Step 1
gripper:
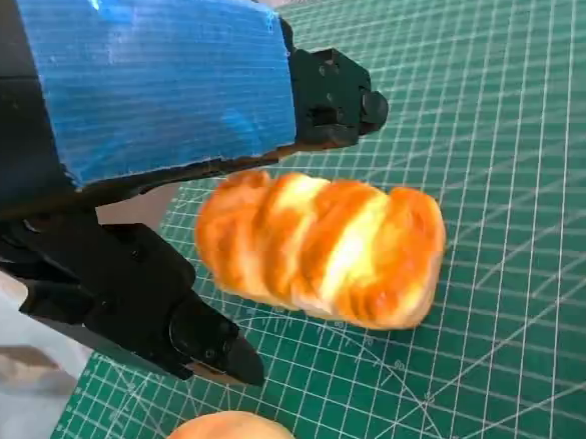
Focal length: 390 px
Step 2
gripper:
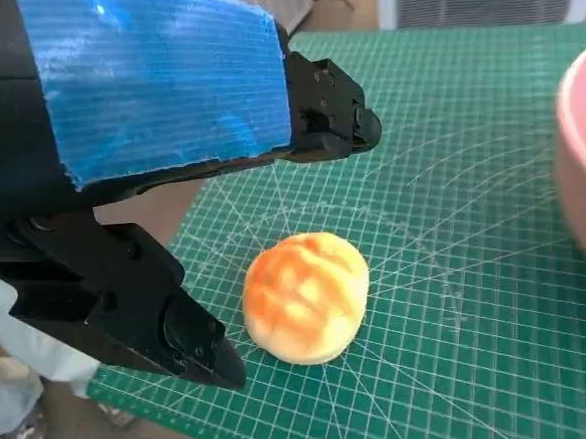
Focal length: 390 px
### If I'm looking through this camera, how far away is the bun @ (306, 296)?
approx. 8.1in

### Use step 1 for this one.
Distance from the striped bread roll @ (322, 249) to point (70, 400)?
approx. 7.0in

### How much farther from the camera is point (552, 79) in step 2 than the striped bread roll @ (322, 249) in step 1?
7.4in

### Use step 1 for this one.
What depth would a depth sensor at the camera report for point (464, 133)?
approx. 7.9in

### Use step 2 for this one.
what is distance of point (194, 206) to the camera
approx. 13.0in

